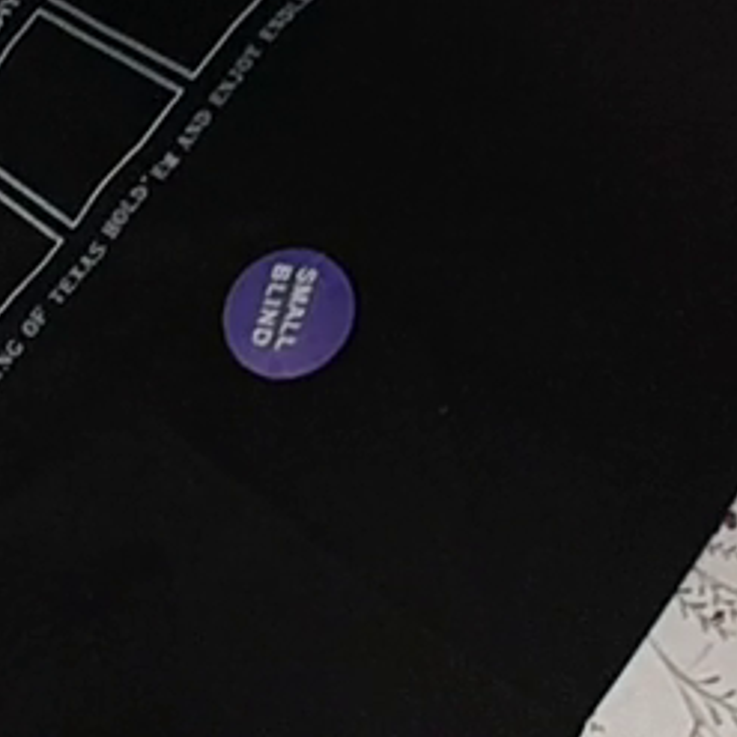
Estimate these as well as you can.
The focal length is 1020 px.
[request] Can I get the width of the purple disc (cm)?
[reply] 4.6 cm.
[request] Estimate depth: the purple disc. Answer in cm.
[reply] 34.9 cm.
